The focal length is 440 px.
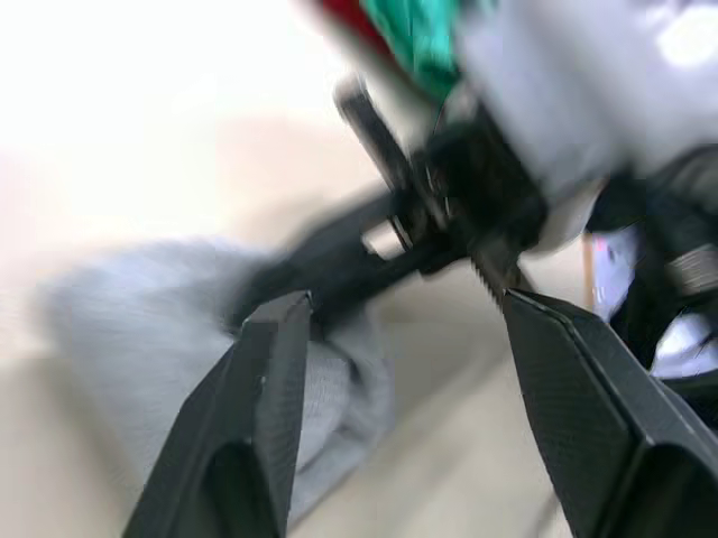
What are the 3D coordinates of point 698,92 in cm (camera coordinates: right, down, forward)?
(6.4, -3.3, 8.3)

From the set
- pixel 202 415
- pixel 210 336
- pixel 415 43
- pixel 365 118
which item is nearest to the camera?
pixel 202 415

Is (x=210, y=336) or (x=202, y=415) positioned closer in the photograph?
(x=202, y=415)

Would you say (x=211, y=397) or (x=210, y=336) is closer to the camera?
(x=211, y=397)

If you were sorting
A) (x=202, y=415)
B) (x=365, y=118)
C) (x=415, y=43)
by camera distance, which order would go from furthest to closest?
(x=415, y=43) > (x=365, y=118) > (x=202, y=415)

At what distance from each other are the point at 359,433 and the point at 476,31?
11.7 cm

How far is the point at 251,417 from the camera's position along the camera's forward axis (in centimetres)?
5.9

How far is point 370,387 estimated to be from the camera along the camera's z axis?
145 mm

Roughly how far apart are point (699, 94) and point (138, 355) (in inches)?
5.13

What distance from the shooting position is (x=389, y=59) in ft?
1.130

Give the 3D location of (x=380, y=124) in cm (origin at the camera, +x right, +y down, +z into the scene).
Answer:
(0.7, -4.9, 15.2)

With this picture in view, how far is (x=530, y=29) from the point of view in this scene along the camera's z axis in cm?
9.2

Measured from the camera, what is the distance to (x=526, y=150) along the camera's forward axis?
95mm

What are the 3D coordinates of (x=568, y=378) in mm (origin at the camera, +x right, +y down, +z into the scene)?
(33, 17, 70)

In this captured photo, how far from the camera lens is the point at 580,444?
0.219 ft

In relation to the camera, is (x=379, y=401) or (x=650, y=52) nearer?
(x=650, y=52)

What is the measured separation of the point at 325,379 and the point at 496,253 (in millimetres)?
63

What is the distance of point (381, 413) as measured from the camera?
14.6 centimetres

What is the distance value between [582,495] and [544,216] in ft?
0.245

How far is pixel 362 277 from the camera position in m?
0.134

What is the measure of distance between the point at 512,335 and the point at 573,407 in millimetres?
29

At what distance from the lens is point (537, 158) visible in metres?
0.094
